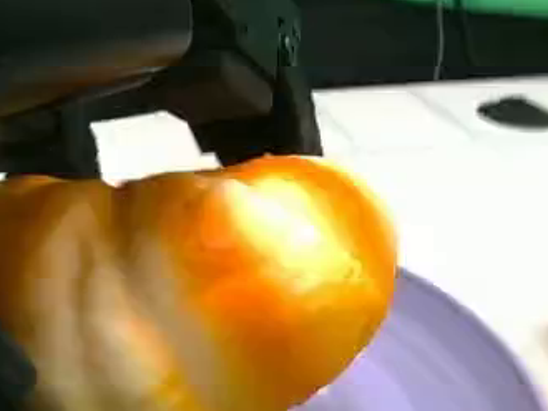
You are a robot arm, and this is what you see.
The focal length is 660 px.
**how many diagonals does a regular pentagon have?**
a regular pentagon has five diagonals.

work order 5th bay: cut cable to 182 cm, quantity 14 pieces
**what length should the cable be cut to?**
the cable should be cut to 182 cm.

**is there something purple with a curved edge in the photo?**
yes, there's a light purple plate-like thing with a curved edge.

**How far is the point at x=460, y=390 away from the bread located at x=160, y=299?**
15.7 centimeters

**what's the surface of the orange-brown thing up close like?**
smooth and glossy, with ridges

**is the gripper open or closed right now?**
closed around something

